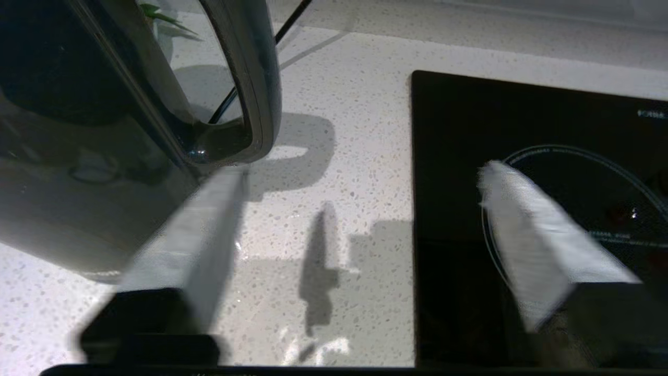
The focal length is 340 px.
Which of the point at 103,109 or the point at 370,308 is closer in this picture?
the point at 103,109

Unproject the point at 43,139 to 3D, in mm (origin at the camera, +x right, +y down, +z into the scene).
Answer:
(-122, -23, 141)

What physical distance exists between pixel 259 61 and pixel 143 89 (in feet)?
0.198

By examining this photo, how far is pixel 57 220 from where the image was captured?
18.0 centimetres

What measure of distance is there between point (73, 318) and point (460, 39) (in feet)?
1.541

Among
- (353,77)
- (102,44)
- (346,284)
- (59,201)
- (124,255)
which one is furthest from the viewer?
(353,77)

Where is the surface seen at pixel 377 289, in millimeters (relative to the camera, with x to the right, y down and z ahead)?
(35, 79, 282)

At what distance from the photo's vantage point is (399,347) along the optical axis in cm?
26.4

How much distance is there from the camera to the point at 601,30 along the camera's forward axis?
40.1 cm

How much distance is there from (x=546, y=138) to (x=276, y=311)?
32.7 centimetres

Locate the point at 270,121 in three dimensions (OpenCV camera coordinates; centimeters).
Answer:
(-3.2, -3.6, 16.9)

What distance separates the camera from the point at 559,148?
360mm

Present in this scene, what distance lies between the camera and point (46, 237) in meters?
0.189

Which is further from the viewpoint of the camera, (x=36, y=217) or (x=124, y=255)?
(x=124, y=255)

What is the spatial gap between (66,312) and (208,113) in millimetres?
208

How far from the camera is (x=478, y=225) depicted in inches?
12.31

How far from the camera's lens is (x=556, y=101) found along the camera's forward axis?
1.271 ft

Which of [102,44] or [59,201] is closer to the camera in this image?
[102,44]

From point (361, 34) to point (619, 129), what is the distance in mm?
313

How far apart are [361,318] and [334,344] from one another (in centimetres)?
2.9

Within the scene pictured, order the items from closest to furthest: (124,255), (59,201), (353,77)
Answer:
(59,201) → (124,255) → (353,77)

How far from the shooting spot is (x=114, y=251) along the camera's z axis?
8.80 inches

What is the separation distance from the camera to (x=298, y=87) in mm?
373
